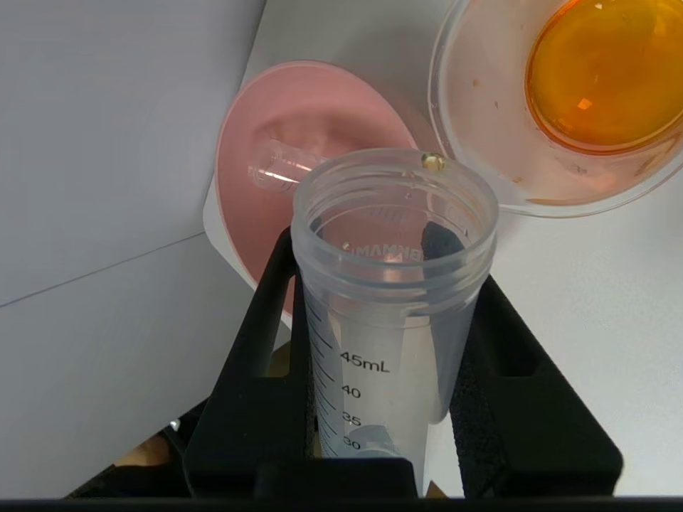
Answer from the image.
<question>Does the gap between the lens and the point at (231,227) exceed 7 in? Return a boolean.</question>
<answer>true</answer>
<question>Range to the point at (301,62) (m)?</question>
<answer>Around 0.214 m.</answer>
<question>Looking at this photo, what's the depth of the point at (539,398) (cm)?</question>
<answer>7.3 cm or so.</answer>
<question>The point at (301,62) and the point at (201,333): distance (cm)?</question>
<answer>My estimate is 48.6 cm.</answer>
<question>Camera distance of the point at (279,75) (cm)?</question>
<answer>23.0 cm.</answer>
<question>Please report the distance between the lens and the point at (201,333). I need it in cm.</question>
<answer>The point at (201,333) sits about 62.4 cm away.</answer>
